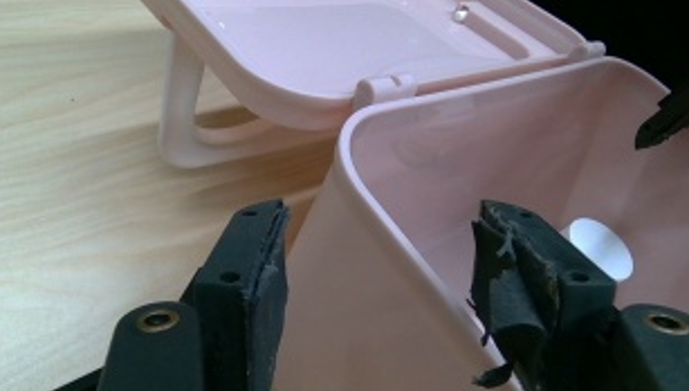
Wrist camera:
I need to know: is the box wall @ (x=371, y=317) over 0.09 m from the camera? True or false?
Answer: true
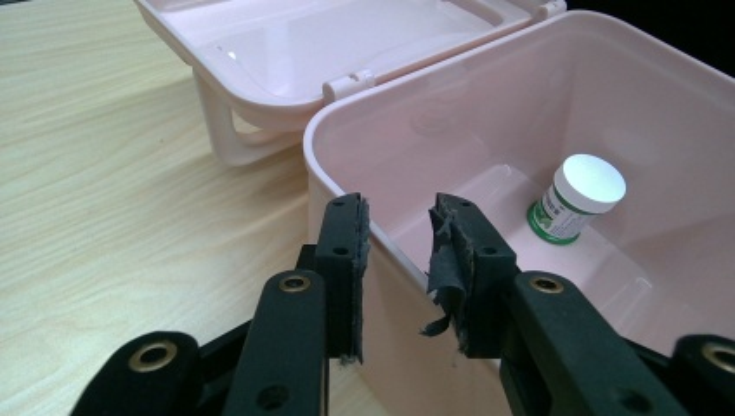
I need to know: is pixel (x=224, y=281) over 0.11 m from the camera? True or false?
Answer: true
